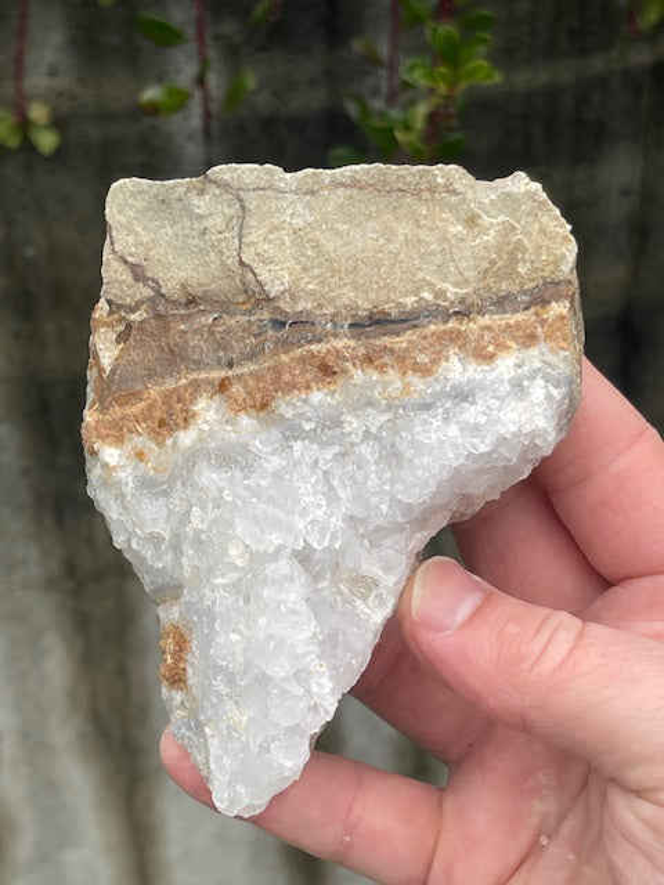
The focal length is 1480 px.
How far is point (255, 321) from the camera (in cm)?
32.3
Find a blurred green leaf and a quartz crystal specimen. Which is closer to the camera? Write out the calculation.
Blurred green leaf: pixel (163, 98), depth ≈ 38.4 cm
Quartz crystal specimen: pixel (310, 421), depth ≈ 32.0 cm
Compare the depths: 32.0 < 38.4
Closer to the camera: quartz crystal specimen
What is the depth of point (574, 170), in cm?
44.2
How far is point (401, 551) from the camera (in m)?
0.334
